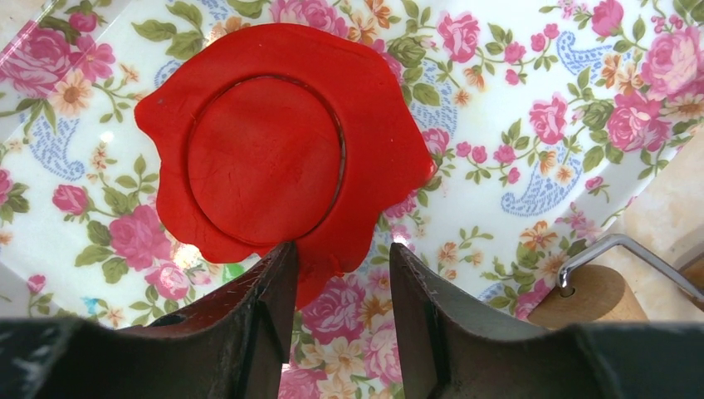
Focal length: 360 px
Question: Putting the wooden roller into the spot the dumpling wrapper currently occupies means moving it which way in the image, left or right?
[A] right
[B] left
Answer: B

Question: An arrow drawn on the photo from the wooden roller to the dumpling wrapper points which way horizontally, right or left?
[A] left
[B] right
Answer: A

